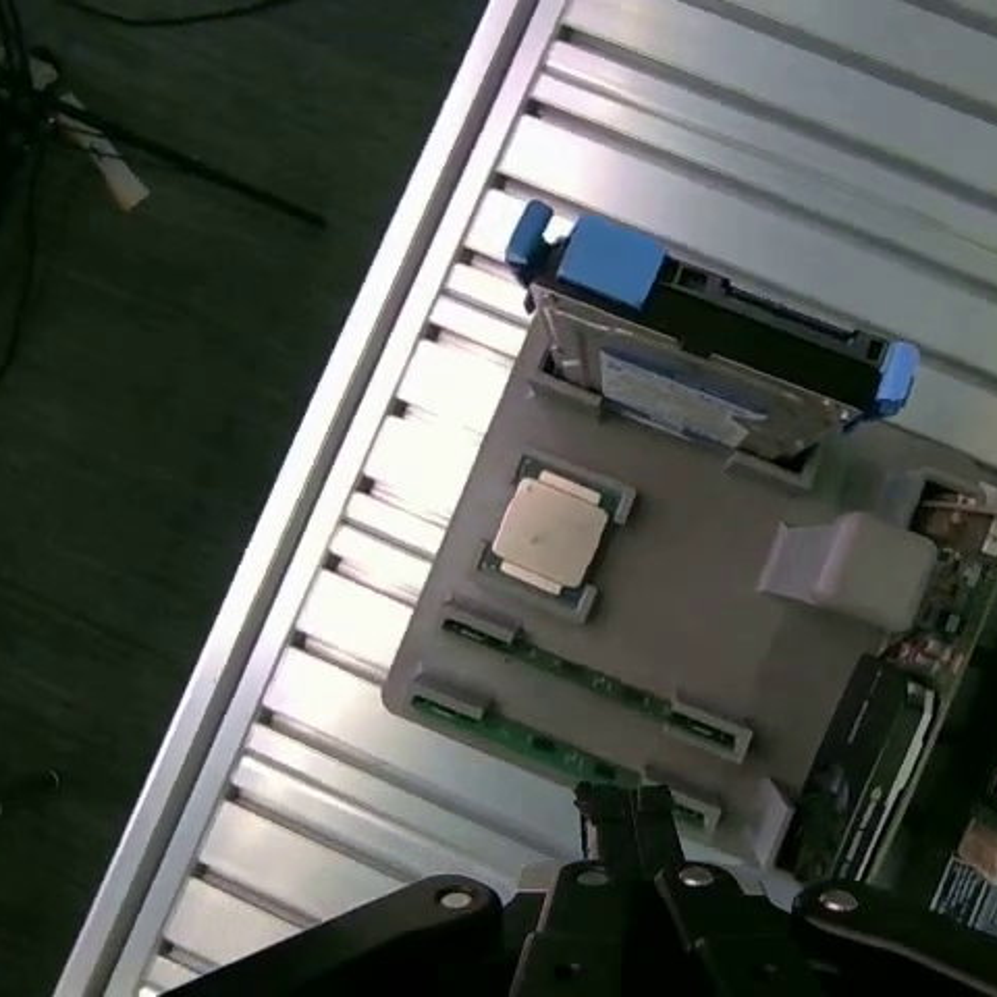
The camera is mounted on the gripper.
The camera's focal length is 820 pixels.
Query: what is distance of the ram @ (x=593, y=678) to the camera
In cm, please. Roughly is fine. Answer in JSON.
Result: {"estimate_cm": 36}
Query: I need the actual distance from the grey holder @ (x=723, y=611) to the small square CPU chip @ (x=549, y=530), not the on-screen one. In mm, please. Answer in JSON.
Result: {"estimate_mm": 87}
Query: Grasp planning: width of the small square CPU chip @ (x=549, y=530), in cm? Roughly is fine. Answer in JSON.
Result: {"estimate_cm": 4}
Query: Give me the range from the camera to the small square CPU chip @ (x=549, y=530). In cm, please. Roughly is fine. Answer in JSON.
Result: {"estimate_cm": 36}
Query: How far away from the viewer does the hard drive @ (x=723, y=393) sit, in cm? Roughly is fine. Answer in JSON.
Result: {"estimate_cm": 26}
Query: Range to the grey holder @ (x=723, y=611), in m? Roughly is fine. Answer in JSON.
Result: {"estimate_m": 0.37}
